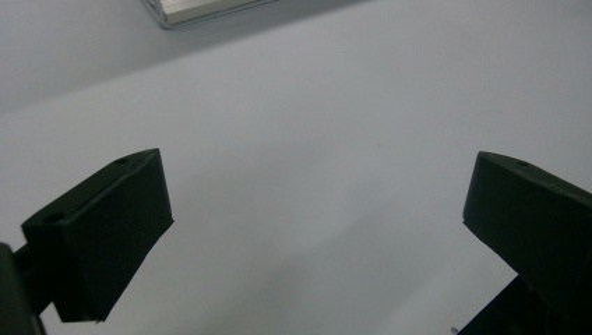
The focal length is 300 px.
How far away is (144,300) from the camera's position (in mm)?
135

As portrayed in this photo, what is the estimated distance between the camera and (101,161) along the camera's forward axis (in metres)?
0.180

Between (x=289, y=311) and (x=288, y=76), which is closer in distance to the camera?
(x=289, y=311)

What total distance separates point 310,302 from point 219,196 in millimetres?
74

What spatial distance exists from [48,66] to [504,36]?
1.299 ft

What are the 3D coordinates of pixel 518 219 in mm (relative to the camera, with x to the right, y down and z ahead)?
(55, 13, 75)

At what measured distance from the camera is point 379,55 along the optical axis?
25.9cm

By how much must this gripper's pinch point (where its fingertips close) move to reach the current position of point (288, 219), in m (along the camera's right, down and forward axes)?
(-0.014, 0.026, 0.051)

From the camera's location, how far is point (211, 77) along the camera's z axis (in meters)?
0.232

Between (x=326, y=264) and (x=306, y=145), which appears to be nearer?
(x=326, y=264)

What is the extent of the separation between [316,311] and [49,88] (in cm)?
23.7

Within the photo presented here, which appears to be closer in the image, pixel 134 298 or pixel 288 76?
pixel 134 298

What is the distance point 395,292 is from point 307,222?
0.177ft

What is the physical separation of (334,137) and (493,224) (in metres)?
0.126

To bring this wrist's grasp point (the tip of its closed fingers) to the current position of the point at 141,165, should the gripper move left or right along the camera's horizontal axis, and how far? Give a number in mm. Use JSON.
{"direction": "left", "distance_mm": 50}

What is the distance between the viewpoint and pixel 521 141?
205 mm

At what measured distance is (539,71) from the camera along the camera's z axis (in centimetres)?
25.5

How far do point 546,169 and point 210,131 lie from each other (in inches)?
8.55

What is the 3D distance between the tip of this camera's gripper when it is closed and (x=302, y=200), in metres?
0.061

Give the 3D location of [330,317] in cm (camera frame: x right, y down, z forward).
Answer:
(1.5, 6.7, 13.4)

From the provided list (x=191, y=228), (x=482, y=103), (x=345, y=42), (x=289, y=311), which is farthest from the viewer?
(x=345, y=42)

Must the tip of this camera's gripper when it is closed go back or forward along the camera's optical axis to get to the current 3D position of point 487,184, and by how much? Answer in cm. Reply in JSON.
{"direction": "back", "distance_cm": 2.8}

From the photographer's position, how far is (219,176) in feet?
0.580

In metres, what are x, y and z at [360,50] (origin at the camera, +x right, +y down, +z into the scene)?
(0.056, -0.101, 0.262)

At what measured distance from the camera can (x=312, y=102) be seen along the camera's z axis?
0.720 feet

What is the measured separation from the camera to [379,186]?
17.8 centimetres

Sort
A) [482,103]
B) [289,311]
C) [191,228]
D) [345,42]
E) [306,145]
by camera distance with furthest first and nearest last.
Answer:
[345,42] → [482,103] → [306,145] → [191,228] → [289,311]
